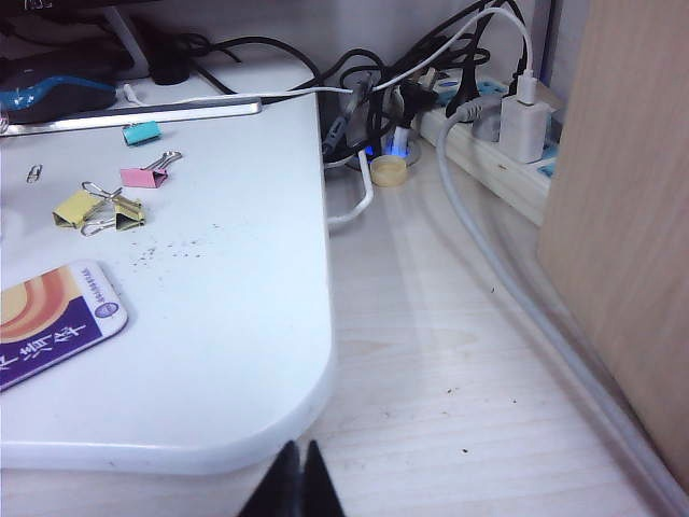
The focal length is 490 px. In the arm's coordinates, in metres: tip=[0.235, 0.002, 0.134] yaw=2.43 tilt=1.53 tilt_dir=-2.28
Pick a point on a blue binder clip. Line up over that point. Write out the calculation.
Blue binder clip: pixel (137, 134)
Going straight down, the gripper lands: below the image
Offset right in the image ≈ -0.166 m
Offset up in the image ≈ 0.304 m
Image right, in the arm's axes = (cos(yaw), sin(yaw)) = (cos(2.43), sin(2.43)) = (-0.757, 0.653)
Image up, in the arm's axes = (-sin(yaw), cos(yaw)) = (-0.653, -0.757)
Move = offset right × image right + offset up × image up = -0.166 × (-0.757, 0.653) + 0.304 × (-0.653, -0.757) = (-0.073, -0.339) m
Goal = tip + move = (0.235, 0.002) + (-0.073, -0.339) = (0.162, -0.337) m
Distance to move = √((-0.073)² + (-0.339)²) = 0.347 m
Already lined up (within 0.02 m)? 0.347 ≥ 0.02, so no
